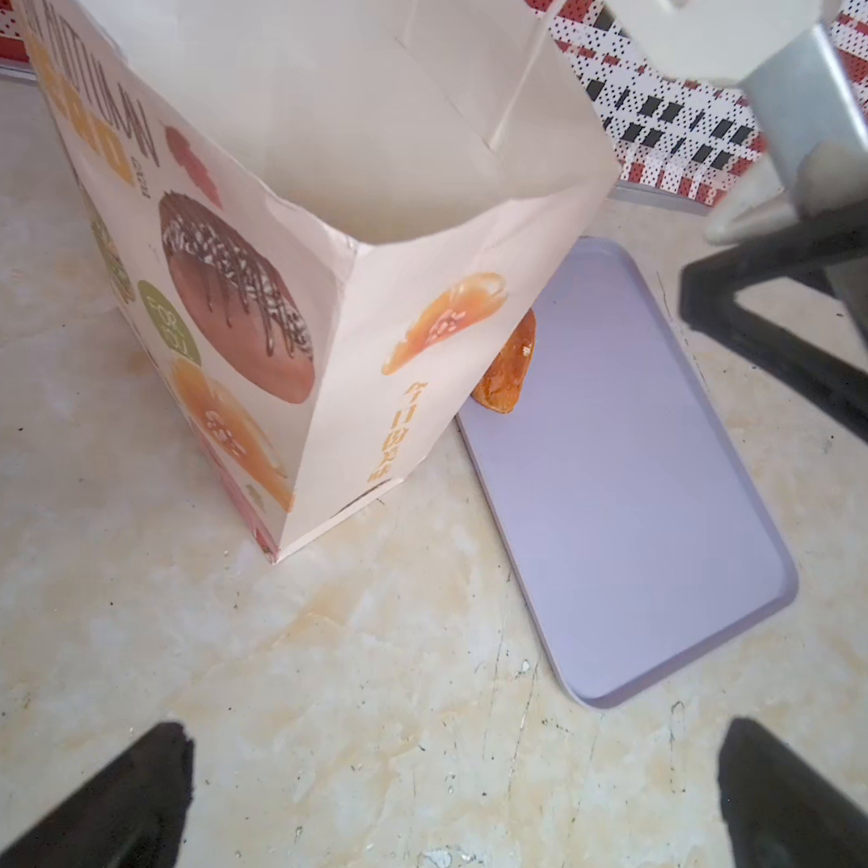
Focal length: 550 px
Q1. What tool-frame translation puts the tip on the paper bag at pixel (255, 317) in millimeters? No need to be exact.
A1. left by 62, up by 42, forward by 114

Q2. Project the fingertip-to-lilac tray at pixel (635, 503) vector onto the approach axis: how long is it in millimeters? No need to be exact. Just the number.
A2. 334

Q3. Horizontal alignment with the lilac tray at pixel (635, 503) requires moving which way, left or right?
A3. right

